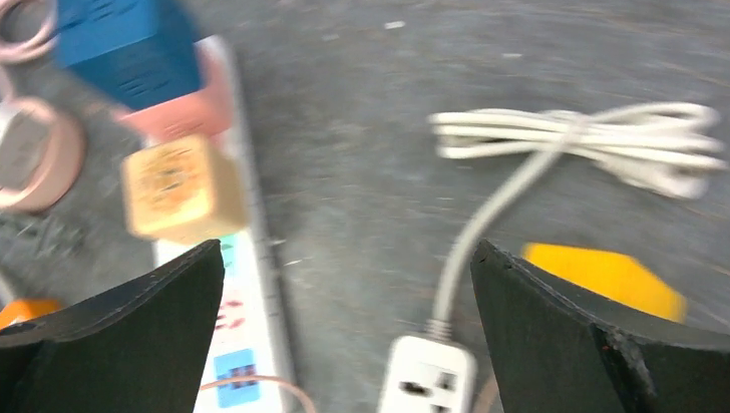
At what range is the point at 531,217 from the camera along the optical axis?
1.011 feet

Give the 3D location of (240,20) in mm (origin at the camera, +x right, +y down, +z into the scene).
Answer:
(-114, -170, 389)

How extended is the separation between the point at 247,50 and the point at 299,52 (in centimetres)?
5.0

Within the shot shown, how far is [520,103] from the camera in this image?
0.33 meters

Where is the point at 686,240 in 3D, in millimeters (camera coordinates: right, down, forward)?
(210, 22, 288)

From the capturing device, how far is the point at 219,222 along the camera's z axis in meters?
0.28

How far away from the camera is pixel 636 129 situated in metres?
0.28

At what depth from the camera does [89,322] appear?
7.8 centimetres

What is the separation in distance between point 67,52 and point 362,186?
0.20 m

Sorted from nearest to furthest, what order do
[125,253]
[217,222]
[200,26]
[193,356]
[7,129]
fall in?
[193,356] < [217,222] < [7,129] < [125,253] < [200,26]

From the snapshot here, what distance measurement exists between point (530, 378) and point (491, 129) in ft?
0.70

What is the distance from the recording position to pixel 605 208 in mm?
301

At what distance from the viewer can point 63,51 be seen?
22.5cm

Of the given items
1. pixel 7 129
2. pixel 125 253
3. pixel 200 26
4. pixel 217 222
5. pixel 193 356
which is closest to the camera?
pixel 193 356

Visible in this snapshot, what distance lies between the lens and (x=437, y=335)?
0.29 meters

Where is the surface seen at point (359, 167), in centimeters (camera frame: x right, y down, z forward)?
(-0.4, -3.0, 33.9)

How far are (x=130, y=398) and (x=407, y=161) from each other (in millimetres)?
269

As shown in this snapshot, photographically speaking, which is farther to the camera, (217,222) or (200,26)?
(200,26)

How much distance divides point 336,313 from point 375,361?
0.04 m

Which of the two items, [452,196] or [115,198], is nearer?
[452,196]

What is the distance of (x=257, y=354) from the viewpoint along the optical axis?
0.957 feet

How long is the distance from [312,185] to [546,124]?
17.4cm

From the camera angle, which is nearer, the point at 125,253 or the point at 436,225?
the point at 436,225
